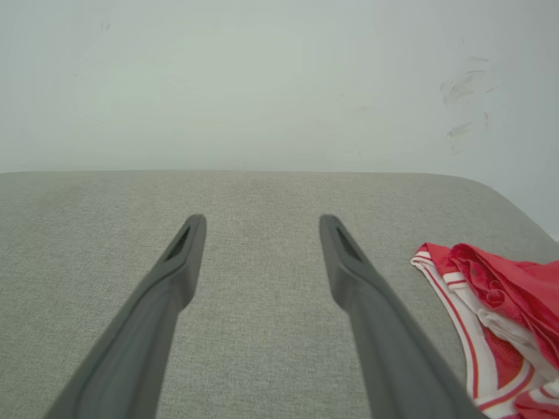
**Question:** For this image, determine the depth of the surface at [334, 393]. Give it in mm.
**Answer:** About 212mm.

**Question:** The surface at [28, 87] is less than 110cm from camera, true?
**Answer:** Yep.

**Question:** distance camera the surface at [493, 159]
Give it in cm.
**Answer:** About 67.6cm.

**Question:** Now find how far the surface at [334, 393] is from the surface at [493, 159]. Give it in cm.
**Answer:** About 69.5cm.

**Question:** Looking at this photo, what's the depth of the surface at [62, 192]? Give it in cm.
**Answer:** About 45.1cm.

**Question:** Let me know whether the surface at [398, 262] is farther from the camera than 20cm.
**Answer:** Yep.

